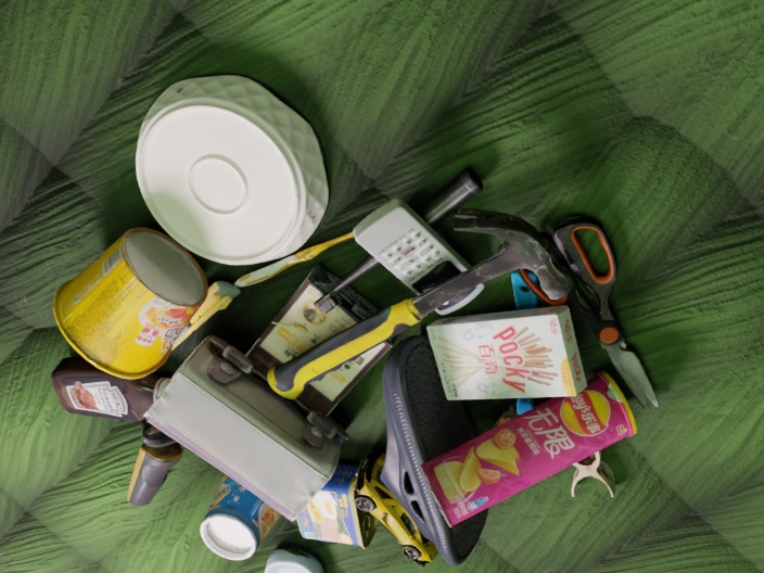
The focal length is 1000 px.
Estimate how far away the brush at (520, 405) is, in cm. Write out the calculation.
Edges: (520, 272), (506, 421)
Actual span parallel to the image plane ~ 15.6 cm
Span in pixels = sqrt((520 - 506)**2 + (421 - 272)**2) = 150 px
Distance = focal length * actual span / span in pixels = 1000 * 15.6 / 150 = 104.0 cm
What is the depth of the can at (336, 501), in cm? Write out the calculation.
Edges: (341, 463), (341, 544)
Actual span parallel to the image plane ~ 9.7 cm
Span in pixels = 544 - 463 = 81 px
Distance = focal length * actual span / span in pixels = 1000 * 9.7 / 81 = 119.8 cm
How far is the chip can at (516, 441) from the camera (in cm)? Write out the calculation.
Edges: (436, 498), (628, 401)
Actual span parallel to the image plane ~ 21.6 cm
Span in pixels = sqrt((628 - 436)**2 + (498 - 401)**2) = 215 px
Distance = focal length * actual span / span in pixels = 1000 * 21.6 / 215 = 100.5 cm
